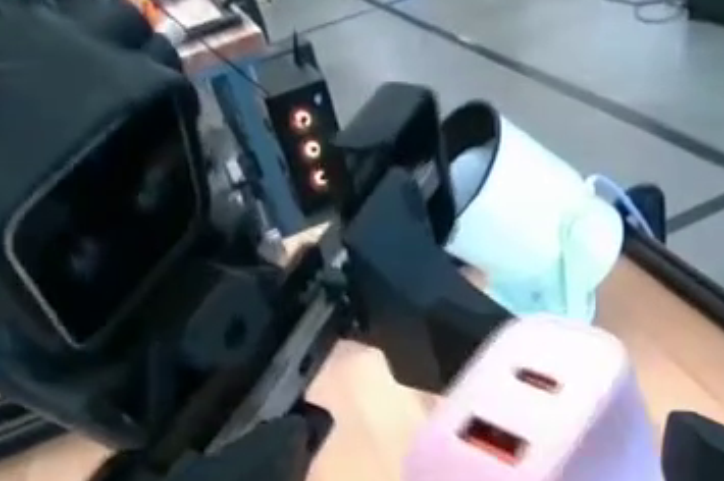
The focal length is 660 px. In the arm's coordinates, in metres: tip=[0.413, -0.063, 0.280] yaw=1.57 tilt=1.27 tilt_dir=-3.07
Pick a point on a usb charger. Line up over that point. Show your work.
Usb charger: at (539, 467)
Where the gripper would land: (494, 442)
Offset right in the image ≈ 0.007 m
Offset up in the image ≈ -0.008 m
Image right, in the arm's axes = (cos(yaw), sin(yaw)) = (cos(1.57), sin(1.57)) = (0.001, 1.000)
Image up, in the arm's axes = (-sin(yaw), cos(yaw)) = (-1.000, 0.001)
Move = offset right × image right + offset up × image up = 0.007 × (0.001, 1.000) + (-0.008) × (-1.000, 0.001) = (0.008, 0.007) m
Target = tip + move = (0.413, -0.063) + (0.008, 0.007) = (0.421, -0.056) m
Distance to move = √(0.008² + 0.007²) = 0.011 m
Already lined up (within 0.02 m)? 0.011 < 0.02, so yes
